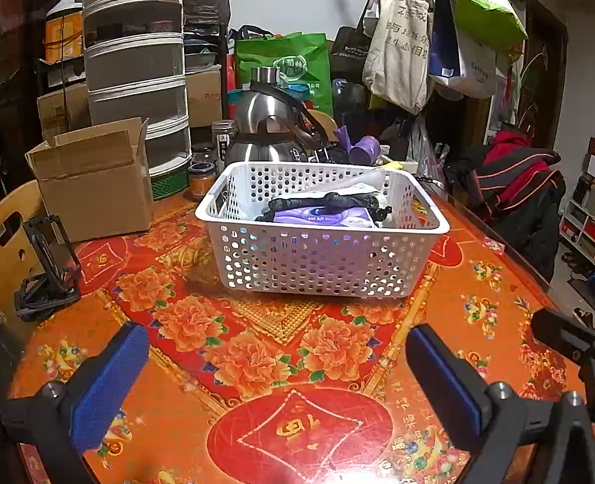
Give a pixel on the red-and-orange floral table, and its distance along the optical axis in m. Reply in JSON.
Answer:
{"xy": [285, 418], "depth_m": 0.261}

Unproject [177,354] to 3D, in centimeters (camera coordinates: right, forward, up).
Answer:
(-13.6, 31.4, -13.0)

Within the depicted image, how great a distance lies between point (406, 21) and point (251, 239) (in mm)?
881

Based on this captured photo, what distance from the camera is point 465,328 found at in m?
0.36

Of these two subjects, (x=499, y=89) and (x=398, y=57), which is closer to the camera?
(x=398, y=57)

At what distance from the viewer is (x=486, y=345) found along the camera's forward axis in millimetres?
332

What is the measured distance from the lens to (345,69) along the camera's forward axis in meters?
1.17

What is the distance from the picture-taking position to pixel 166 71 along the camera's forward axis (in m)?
0.52

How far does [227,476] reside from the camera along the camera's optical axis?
204mm

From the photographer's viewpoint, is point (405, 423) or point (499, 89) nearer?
point (405, 423)

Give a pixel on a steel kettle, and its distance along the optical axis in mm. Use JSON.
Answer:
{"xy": [268, 132], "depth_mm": 518}

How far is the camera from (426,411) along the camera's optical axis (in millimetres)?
264

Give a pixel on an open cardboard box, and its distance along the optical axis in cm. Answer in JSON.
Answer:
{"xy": [98, 181], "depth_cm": 43.7}

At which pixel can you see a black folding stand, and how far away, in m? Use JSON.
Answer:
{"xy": [45, 264], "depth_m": 0.305}

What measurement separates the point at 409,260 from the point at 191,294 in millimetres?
292

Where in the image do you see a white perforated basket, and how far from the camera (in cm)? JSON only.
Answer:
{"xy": [319, 263], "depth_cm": 35.4}

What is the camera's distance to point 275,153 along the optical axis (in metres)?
0.53

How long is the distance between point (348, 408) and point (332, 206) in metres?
0.24

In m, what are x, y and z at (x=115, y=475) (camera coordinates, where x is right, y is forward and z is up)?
(-0.162, 0.178, -0.218)

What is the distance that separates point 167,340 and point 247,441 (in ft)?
0.52

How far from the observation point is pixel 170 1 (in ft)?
1.46

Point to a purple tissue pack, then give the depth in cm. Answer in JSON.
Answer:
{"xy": [319, 216], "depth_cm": 37.0}

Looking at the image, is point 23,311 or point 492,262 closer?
point 23,311
